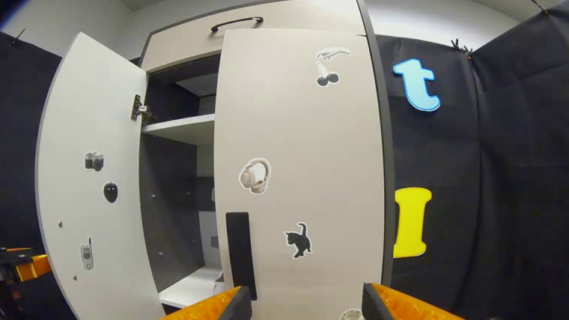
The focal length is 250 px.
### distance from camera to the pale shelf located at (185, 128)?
The camera is 50.4 cm from the pale shelf located at (185, 128).

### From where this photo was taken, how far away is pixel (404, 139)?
Depth: 86.9 cm.

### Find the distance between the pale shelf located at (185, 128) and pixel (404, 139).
78.8 cm or so.

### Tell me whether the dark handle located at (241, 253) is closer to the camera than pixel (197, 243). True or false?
True.

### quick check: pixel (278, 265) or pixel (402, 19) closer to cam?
Pixel (278, 265), it seems.

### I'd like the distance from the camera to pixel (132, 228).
Roughly 40.6 cm from the viewpoint.

